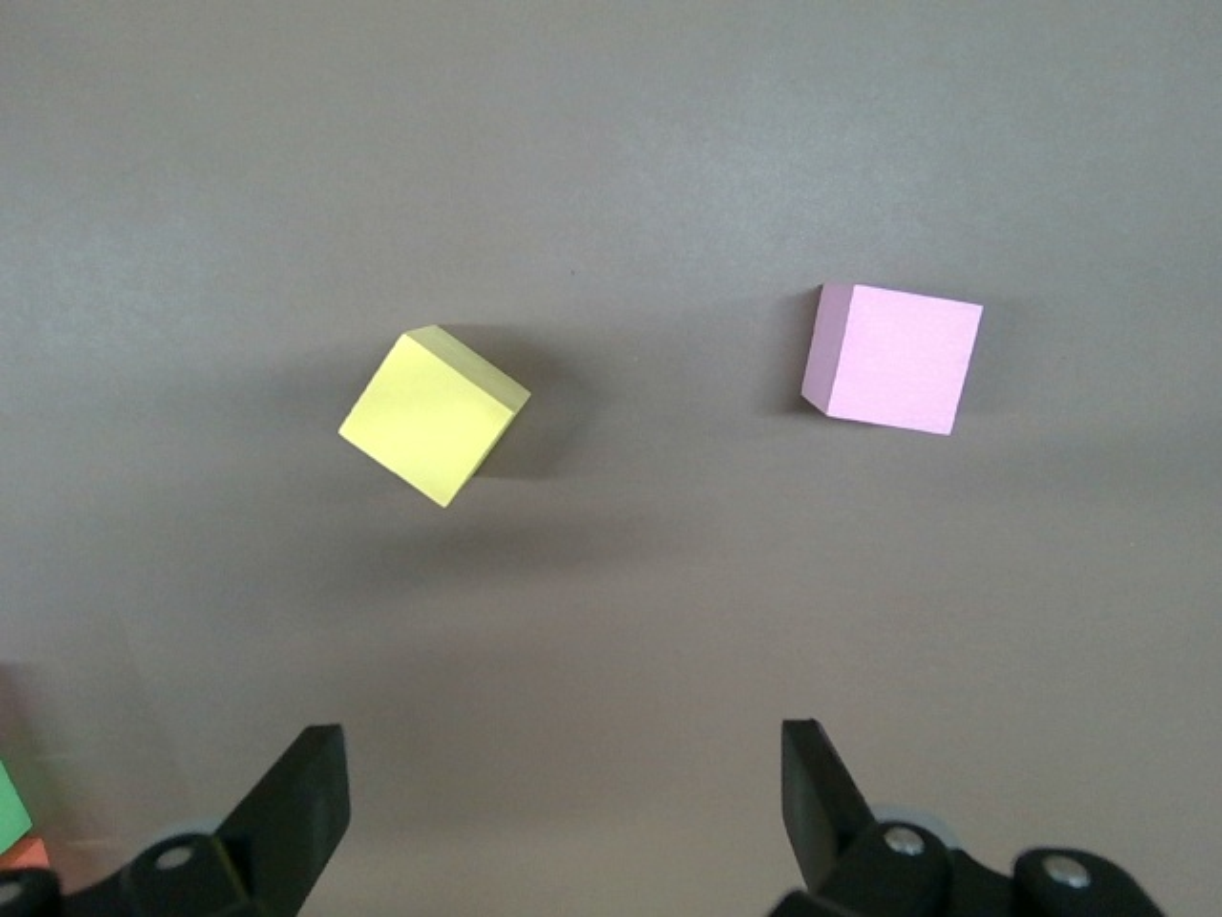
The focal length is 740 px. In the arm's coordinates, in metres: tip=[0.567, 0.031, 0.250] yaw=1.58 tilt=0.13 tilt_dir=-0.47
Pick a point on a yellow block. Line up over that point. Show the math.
Yellow block: at (434, 409)
Going straight down, the gripper lands at: (619, 462)
Gap right in the image ≈ -0.085 m
Gap up in the image ≈ 0.040 m
Image right, in the arm's axes = (cos(yaw), sin(yaw)) = (cos(1.58), sin(1.58)) = (-0.009, 1.000)
Image up, in the arm's axes = (-sin(yaw), cos(yaw)) = (-1.000, -0.009)
Move = gap right × image right + gap up × image up = -0.085 × (-0.009, 1.000) + 0.040 × (-1.000, -0.009) = (-0.039, -0.085) m
New position = tip + move = (0.567, 0.031) + (-0.039, -0.085) = (0.528, -0.054) m
Distance to move = √((-0.039)² + (-0.085)²) = 0.094 m
Lined up before the move (within 0.02 m)? 0.094 ≥ 0.02, so no
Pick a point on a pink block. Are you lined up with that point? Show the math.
Pink block: at (888, 348)
Going straight down, the gripper lands at: (619, 462)
Gap right in the image ≈ 0.125 m
Gap up in the image ≈ 0.068 m
Image right, in the arm's axes = (cos(yaw), sin(yaw)) = (cos(1.58), sin(1.58)) = (-0.009, 1.000)
Image up, in the arm's axes = (-sin(yaw), cos(yaw)) = (-1.000, -0.009)
Move = gap right × image right + gap up × image up = 0.125 × (-0.009, 1.000) + 0.068 × (-1.000, -0.009) = (-0.069, 0.124) m
New position = tip + move = (0.567, 0.031) + (-0.069, 0.124) = (0.498, 0.155) m
Distance to move = √((-0.069)² + 0.124²) = 0.142 m
Lined up (within 0.02 m)? 0.142 ≥ 0.02, so no
